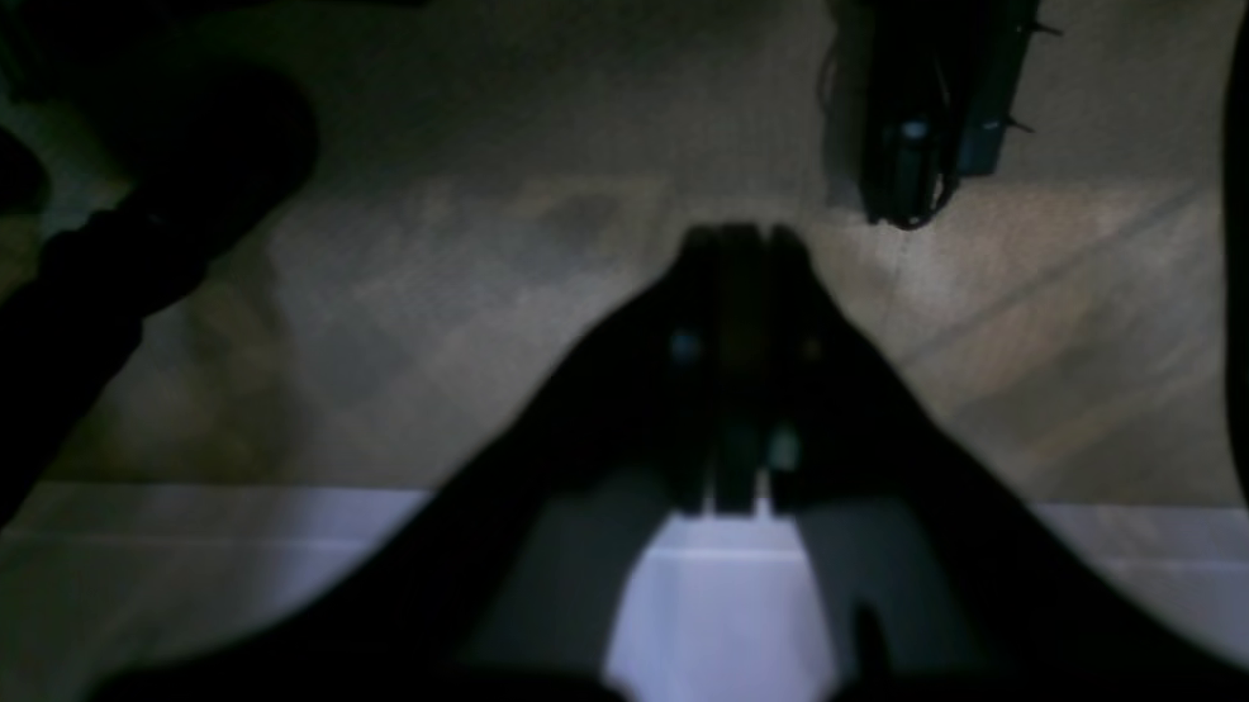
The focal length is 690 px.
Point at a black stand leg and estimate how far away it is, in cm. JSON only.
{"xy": [941, 39], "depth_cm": 55.7}
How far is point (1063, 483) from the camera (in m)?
1.083
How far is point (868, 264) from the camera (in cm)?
78.8
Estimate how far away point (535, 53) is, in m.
0.628
